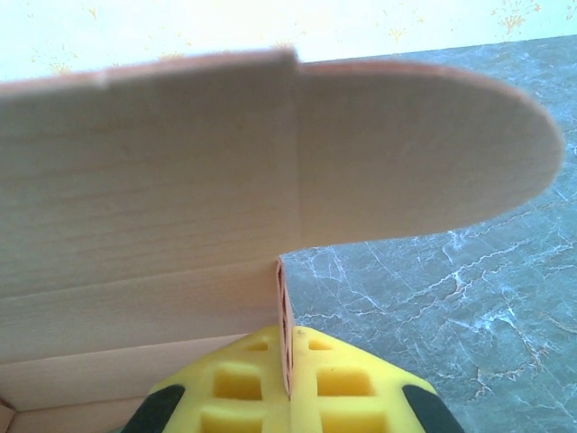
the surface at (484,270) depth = 8.2 inches
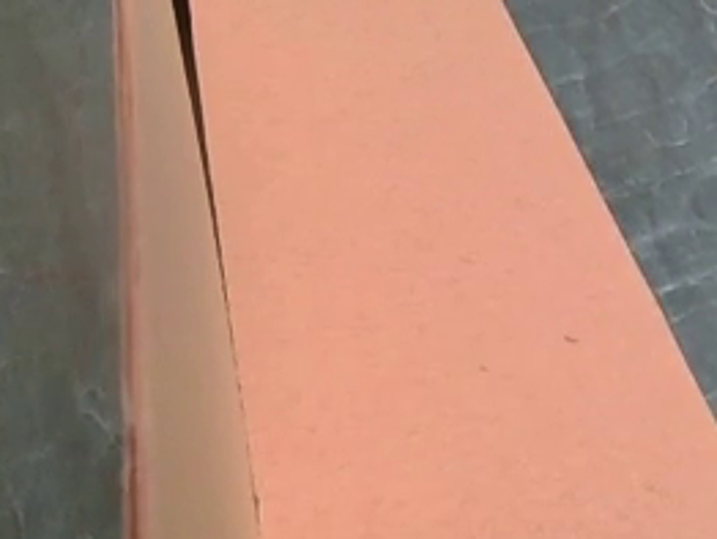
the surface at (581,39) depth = 10.6 inches
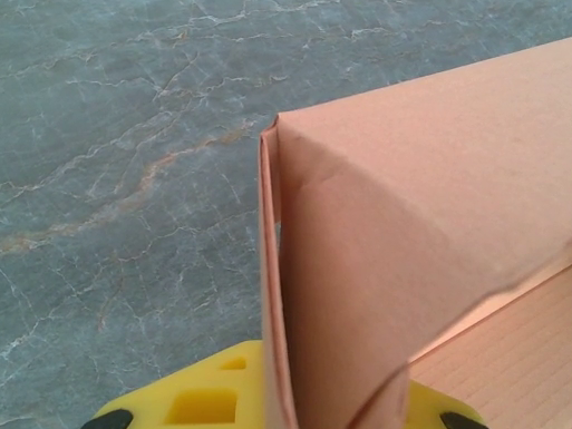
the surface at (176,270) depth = 9.6 inches
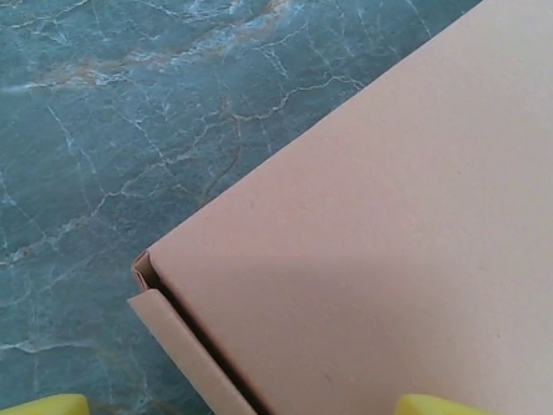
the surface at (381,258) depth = 4.3 inches
